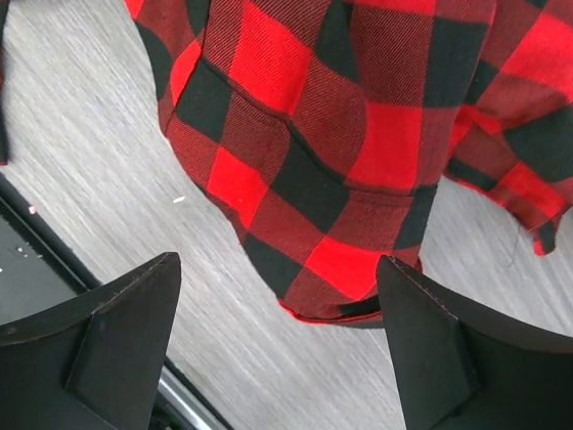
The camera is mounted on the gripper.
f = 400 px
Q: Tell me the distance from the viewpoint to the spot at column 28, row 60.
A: 260 mm.
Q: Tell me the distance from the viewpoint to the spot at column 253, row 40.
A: 167 mm.
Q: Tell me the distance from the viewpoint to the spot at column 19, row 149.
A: 280 mm.
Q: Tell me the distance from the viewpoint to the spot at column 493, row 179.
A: 259 mm.
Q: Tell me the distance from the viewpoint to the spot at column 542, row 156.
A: 230 mm.
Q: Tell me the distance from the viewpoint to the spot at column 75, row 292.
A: 316 mm.
